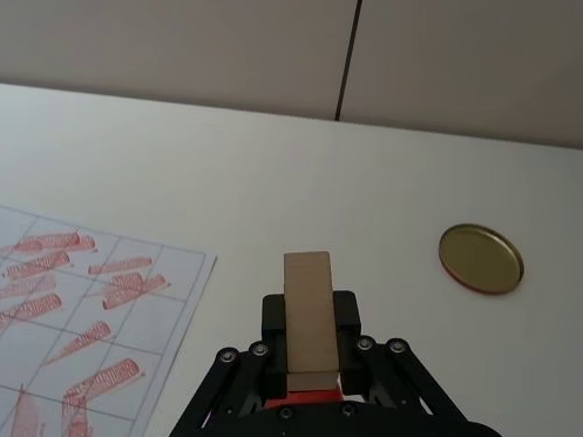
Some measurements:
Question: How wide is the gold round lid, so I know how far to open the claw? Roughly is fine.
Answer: approximately 66 mm

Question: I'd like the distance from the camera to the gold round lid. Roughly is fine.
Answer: approximately 367 mm

